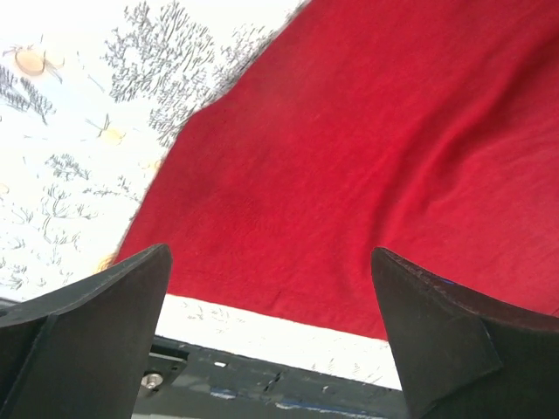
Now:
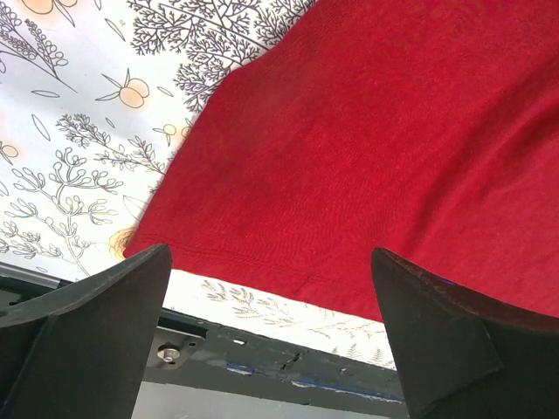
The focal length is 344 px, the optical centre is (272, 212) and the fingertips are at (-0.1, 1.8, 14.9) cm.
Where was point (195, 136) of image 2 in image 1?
[167, 167]
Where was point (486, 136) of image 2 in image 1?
[416, 156]
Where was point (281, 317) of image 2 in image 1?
[258, 335]
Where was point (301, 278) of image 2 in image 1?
[273, 293]
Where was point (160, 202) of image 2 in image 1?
[138, 228]
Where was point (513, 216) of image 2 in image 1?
[454, 224]
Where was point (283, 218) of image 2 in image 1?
[250, 237]
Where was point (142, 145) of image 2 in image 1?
[120, 178]
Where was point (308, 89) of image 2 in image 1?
[261, 124]
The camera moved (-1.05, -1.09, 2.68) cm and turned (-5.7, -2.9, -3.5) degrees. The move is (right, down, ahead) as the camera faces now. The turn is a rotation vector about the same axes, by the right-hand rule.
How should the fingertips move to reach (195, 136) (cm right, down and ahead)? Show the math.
Match in image 1: (167, 167)
Lens distortion: small
Without the rotation = (167, 167) rotated by (5.7, 2.9, 3.5) degrees = (188, 127)
Disparity in y = 127 - 136 = -9 px, too small to triangulate
Estimated depth: about 17.5 cm
Right of the camera = (x - centre x) * depth / focal length = (195 - 272) * 17.5 / 344 = -3.9 cm
Down from the camera = (y - centre y) * depth / focal length = (136 - 212) * 17.5 / 344 = -3.9 cm
From the fingertips = (right, down, depth) - fingertips = (-3.9, -3.9, 17.5) - (-0.1, 1.8, 14.9) = (-3.8, -5.7, 2.6) cm
Would closing now pinch that exact spot? no
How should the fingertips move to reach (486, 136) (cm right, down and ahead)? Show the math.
Match in image 1: (416, 156)
Lens distortion: small
Without the rotation = (416, 156) rotated by (5.7, 2.9, 3.5) degrees = (445, 128)
Disparity in x = 445 - 486 = -41 px
Pixels from centre = 445 - 272 = 173 px
Depth = (focal length * move right - pixels from centre * move ahead) / disparity = (344 * (-1.05) - 173 * 2.68) / (-41) = (-361.2 - 463.64) / (-41) = -824.84 / (-41) = 20.1 cm
Right of the camera: about 12.7 cm
Down from the camera: about -4.5 cm
From the fingertips = (right, down, depth) - fingertips = (12.7, -4.5, 20.1) - (-0.1, 1.8, 14.9) = (12.8, -6.3, 5.2) cm
Would closing now pinch that exact spot? no
